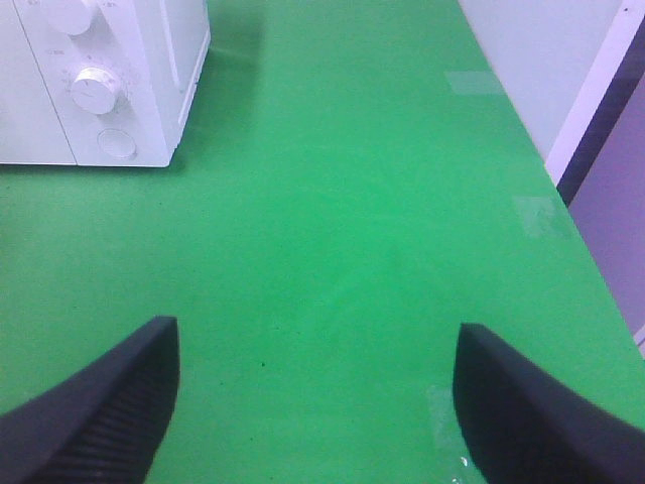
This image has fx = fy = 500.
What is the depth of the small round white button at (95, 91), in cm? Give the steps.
Physical size: about 3.9 cm
Endpoints: (86, 110), (105, 71)
Apparent size = sqrt((105 - 86)^2 + (110 - 71)^2) = 43 px
Depth = focal length * physical size / apparent size = 500 * 3.9 / 43 = 45.3 cm
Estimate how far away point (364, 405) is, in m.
0.372
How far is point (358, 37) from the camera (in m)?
0.740
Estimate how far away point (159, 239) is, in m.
0.472
